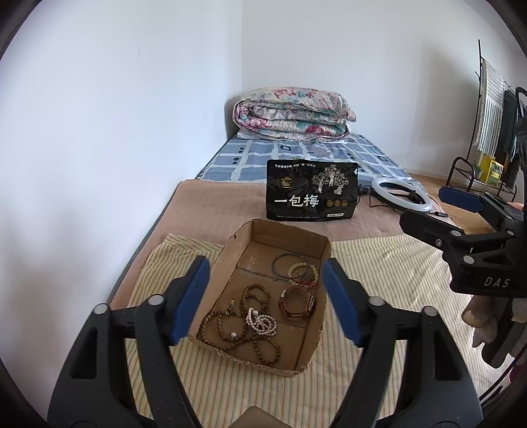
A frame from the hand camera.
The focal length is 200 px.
How broad is the black snack bag at [311, 194], in m? Leave out the unit. 0.153
How far are the open cardboard box at [316, 244] and the black snack bag at [311, 194] from each other, in m? Leave out the unit. 0.152
How far is the brown watch at [296, 305] from me, looking through this camera, in m? Leave out the unit. 0.308
How long would a straight line from the folded floral quilt at [293, 115] to the striped cloth at [379, 263] be, in m? Leave out the unit. 0.986
What depth does the camera see the open cardboard box at [316, 244] at, in m? Leave out the unit. 0.384
